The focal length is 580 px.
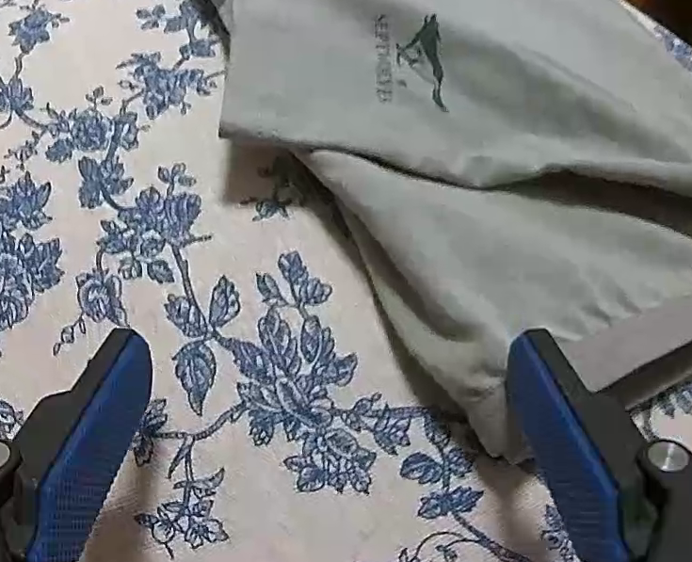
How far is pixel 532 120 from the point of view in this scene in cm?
18.9

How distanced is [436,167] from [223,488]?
10.7 centimetres

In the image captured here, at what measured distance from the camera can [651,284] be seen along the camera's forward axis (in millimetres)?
156

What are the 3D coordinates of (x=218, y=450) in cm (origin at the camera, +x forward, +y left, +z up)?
(12.6, 2.8, -3.9)

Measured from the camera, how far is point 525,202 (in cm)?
16.9

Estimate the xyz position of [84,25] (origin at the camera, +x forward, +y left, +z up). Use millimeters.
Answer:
(219, 115, 108)

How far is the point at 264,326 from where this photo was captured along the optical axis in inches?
5.77

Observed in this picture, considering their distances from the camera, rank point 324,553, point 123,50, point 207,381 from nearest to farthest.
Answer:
point 324,553 → point 207,381 → point 123,50

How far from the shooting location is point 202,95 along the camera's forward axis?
197mm

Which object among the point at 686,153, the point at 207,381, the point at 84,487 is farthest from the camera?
the point at 686,153

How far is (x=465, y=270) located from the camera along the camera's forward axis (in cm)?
14.9

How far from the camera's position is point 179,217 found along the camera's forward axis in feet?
0.536

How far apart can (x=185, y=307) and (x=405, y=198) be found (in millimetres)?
66

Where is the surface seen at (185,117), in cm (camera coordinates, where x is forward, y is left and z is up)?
(19.0, 5.5, 5.5)

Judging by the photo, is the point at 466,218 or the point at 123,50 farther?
the point at 123,50

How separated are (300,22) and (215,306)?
10.7 cm

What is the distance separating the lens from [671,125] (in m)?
0.197

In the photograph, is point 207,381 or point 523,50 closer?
point 207,381

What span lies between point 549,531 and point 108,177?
0.158m

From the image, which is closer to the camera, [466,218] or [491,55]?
[466,218]

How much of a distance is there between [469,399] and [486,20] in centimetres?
15.8

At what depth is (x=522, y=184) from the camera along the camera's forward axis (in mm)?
174
